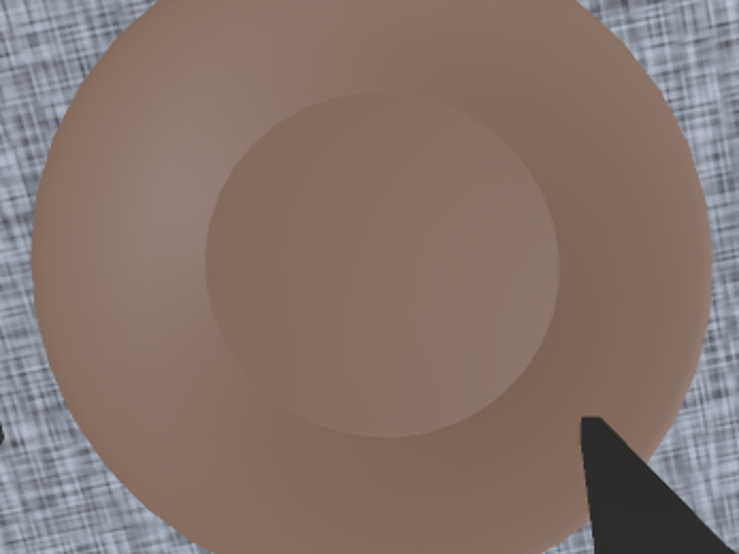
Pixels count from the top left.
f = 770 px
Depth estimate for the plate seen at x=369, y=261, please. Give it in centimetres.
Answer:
It's roughly 19.9 centimeters from the lens.
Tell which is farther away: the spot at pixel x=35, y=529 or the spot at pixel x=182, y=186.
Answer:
I think the spot at pixel x=35, y=529.
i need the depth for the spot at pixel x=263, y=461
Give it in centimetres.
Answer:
Approximately 20.8 centimeters.
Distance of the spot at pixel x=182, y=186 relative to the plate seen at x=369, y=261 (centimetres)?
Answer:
About 4.9 centimeters, straight-line.
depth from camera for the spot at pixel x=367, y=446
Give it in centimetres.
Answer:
Its depth is about 20.9 centimeters.
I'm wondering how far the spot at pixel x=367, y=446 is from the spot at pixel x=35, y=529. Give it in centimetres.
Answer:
The distance is about 9.5 centimeters.
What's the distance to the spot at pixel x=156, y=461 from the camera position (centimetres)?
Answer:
Approximately 20.5 centimeters.
